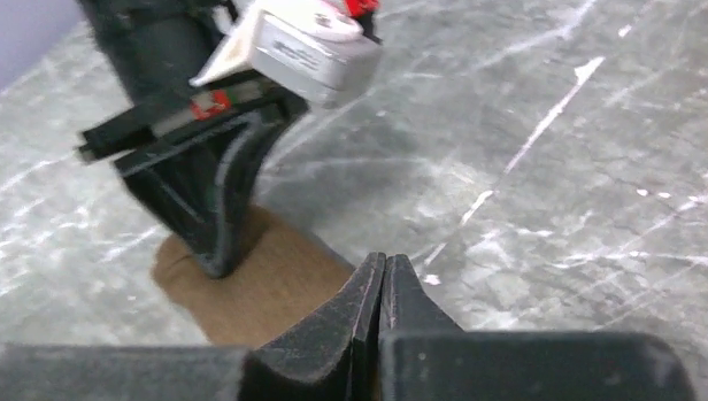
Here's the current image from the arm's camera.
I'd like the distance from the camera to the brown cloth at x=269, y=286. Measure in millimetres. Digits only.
292
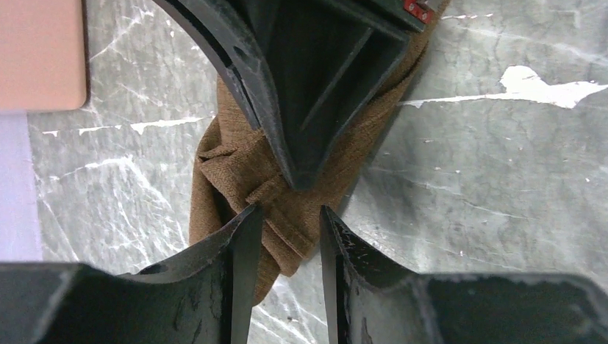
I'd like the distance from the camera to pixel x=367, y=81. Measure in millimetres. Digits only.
128
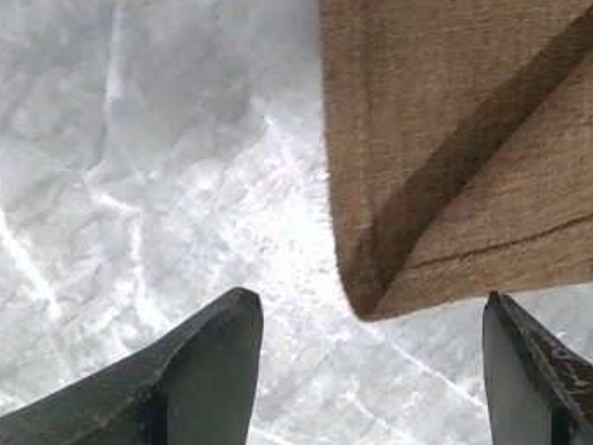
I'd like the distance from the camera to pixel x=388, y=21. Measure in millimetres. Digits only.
160
